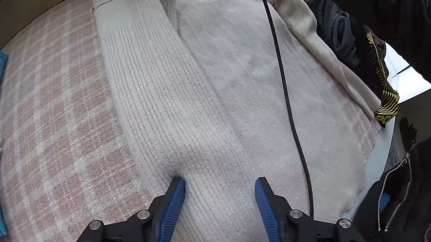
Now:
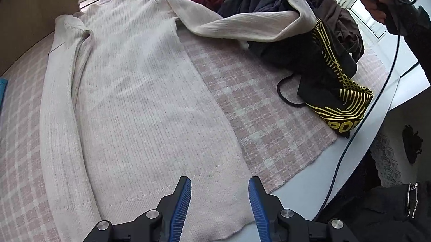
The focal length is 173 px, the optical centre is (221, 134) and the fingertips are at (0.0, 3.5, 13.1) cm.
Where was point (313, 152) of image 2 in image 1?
[374, 138]
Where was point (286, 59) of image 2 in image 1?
[356, 61]
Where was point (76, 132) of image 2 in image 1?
[228, 117]
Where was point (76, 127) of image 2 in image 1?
[225, 110]
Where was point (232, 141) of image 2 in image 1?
[349, 131]
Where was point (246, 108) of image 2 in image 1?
[341, 102]
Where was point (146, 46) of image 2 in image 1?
[254, 26]
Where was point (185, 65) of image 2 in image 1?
[300, 56]
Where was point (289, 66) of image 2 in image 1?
[356, 69]
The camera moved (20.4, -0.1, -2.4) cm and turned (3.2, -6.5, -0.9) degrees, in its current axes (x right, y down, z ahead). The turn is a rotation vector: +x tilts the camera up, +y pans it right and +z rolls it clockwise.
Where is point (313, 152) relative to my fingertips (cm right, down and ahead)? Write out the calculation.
In image 1: (374, 138)
Lens distortion: too large to triangulate
Depth by eye ≈ 24.1 cm
Right of the camera ≈ 14.4 cm
Down from the camera ≈ 2.9 cm
From the fingertips = (right, down, depth) - fingertips = (14.4, 2.9, 24.1) - (0.0, 3.5, 13.1) = (14.4, -0.6, 11.0) cm
Is that point where the fingertips would close? no
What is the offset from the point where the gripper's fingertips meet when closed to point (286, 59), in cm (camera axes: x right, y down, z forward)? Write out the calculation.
In image 1: (356, 61)
Lens distortion: too large to triangulate
Depth by eye ≈ 25.9 cm
Right of the camera ≈ 11.2 cm
Down from the camera ≈ -12.8 cm
From the fingertips = (right, down, depth) - fingertips = (11.2, -12.8, 25.9) - (0.0, 3.5, 13.1) = (11.2, -16.3, 12.8) cm
Is that point where the fingertips would close? no
